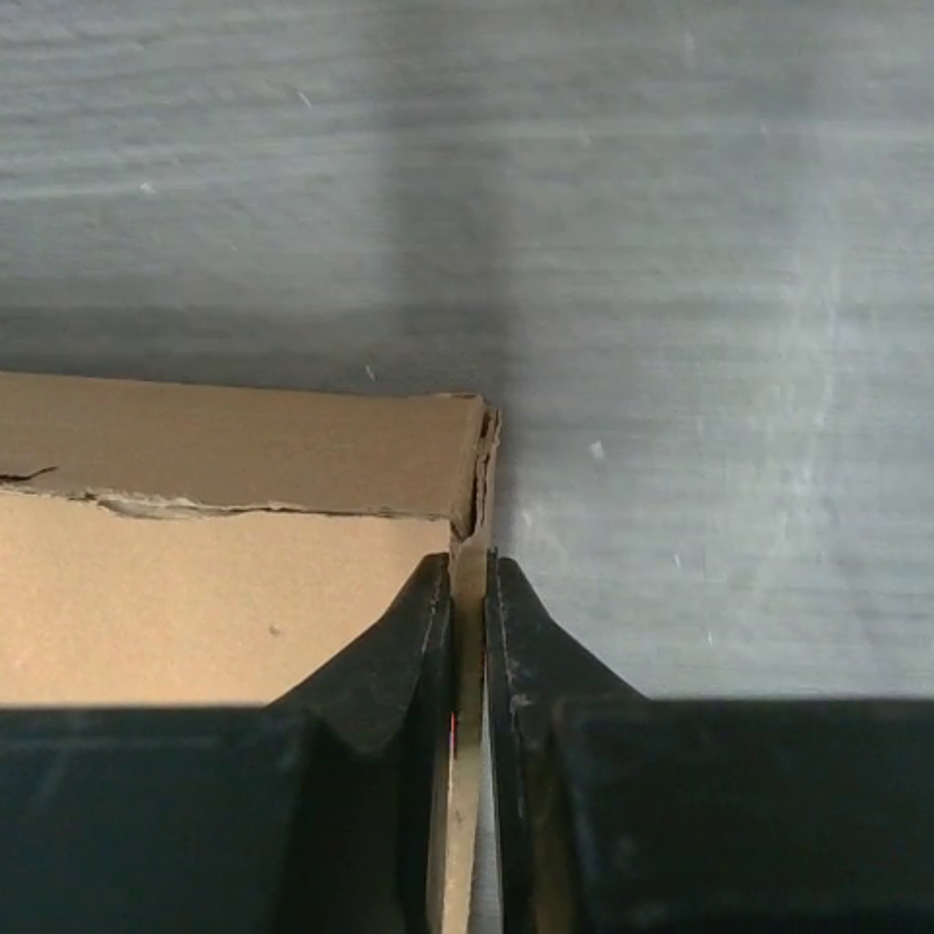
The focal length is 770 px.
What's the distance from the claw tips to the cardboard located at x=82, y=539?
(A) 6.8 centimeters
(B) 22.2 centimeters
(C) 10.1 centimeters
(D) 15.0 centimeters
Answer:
C
